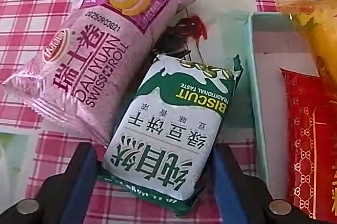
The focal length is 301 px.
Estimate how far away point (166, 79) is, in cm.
13.1
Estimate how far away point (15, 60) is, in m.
0.179
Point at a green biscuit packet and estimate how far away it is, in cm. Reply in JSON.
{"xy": [174, 136], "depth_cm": 11.8}
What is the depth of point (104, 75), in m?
0.132
